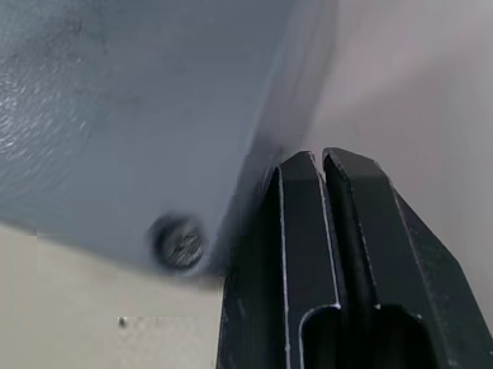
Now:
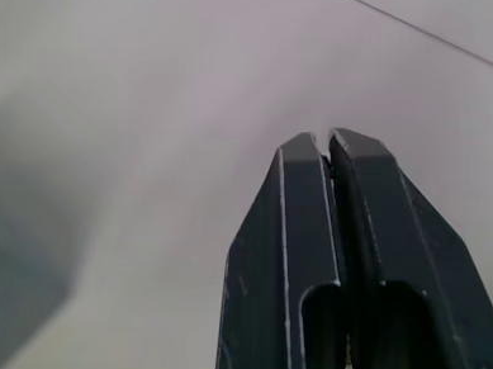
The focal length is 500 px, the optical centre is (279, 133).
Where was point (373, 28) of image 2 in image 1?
out of view
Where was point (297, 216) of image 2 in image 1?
on the gripper
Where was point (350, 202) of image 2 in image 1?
on the gripper
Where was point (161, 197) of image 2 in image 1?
[434, 93]
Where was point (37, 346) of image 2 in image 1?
hidden
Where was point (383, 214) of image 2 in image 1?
on the gripper
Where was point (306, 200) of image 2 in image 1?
on the gripper
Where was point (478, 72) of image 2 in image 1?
out of view
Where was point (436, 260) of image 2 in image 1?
on the gripper
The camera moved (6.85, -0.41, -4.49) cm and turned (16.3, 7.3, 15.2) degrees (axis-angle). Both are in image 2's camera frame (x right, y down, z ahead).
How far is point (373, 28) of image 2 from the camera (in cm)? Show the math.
Same point in image 1: out of view, so can't triangulate
Estimated depth ≈ 22.4 cm
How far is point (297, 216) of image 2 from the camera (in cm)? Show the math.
Same point in image 1: it moves with the camera, so can't triangulate
Estimated depth ≈ 6.9 cm
